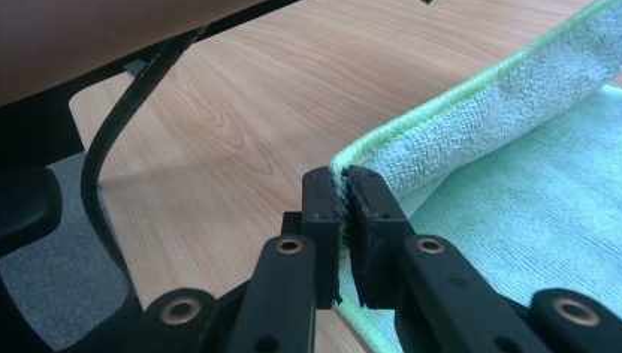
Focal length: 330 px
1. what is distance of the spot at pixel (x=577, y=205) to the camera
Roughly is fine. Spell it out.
Seventeen centimetres
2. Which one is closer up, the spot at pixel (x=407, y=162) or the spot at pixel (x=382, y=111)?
The spot at pixel (x=407, y=162)
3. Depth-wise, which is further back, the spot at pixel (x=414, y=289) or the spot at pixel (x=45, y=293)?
The spot at pixel (x=45, y=293)
